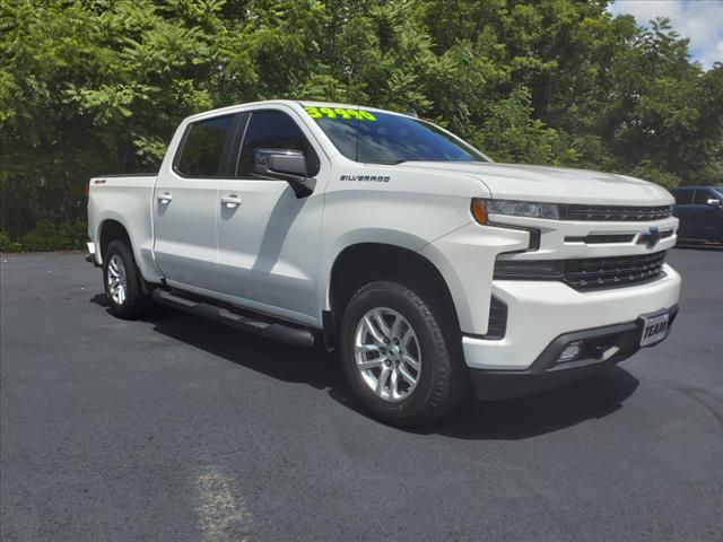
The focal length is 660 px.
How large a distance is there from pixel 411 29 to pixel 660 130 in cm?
1277

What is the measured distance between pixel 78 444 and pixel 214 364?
1568 mm

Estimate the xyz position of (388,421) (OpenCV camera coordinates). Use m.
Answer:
(0.15, 0.85, 3.70)

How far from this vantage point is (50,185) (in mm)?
13914

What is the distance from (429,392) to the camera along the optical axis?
3.43 metres

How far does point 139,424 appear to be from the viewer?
12.4 ft

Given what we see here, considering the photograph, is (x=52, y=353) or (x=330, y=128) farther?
(x=52, y=353)

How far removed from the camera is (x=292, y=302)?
167 inches

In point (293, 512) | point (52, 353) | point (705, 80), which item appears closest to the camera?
point (293, 512)

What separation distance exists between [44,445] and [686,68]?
27.2m

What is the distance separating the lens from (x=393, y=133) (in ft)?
15.0

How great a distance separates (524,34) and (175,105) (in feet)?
49.6

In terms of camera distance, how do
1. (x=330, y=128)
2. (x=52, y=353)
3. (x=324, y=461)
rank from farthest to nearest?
(x=52, y=353) > (x=330, y=128) > (x=324, y=461)

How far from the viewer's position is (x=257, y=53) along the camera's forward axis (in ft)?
40.9

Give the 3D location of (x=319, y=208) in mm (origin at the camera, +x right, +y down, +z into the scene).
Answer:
(-256, -379, 3969)

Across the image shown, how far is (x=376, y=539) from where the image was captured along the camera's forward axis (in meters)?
2.57

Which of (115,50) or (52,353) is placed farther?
(115,50)

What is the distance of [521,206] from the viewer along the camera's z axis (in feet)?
10.2

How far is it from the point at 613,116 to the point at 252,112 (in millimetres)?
23878

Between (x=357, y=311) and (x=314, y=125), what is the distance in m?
1.28

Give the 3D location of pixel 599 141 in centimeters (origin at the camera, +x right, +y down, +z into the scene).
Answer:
(875, -476, 2419)

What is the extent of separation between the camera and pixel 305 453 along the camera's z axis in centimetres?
336
